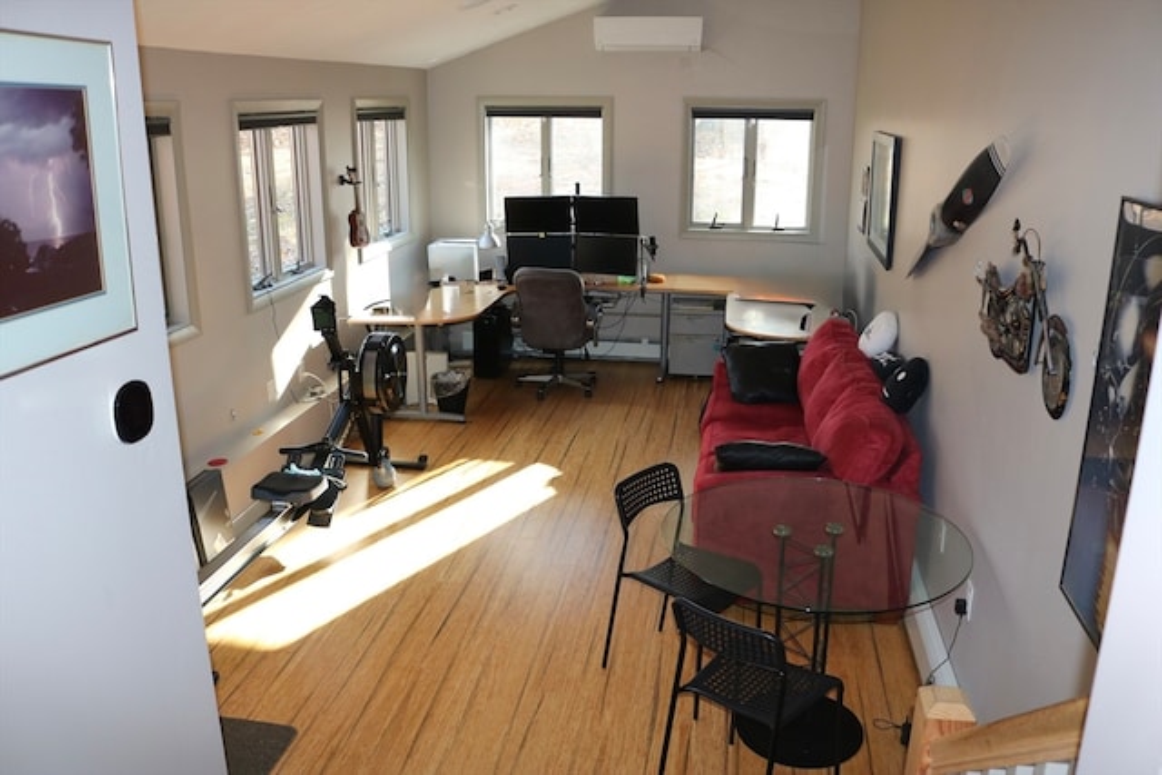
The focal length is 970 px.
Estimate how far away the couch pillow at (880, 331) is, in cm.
511.7
